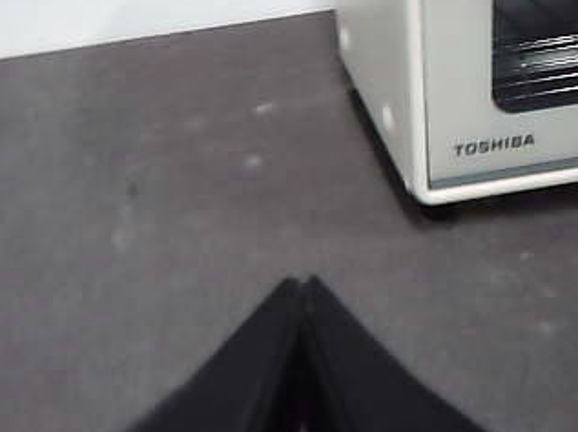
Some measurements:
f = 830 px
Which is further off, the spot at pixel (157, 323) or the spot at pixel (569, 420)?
It's the spot at pixel (157, 323).
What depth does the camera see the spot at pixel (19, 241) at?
The camera is 18.6 in from the spot at pixel (19, 241).
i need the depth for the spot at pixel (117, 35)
It's 27.9 in away.
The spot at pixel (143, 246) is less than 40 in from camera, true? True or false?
True
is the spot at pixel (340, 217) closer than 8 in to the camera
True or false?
False
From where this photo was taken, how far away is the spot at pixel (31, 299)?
Around 16.7 in.
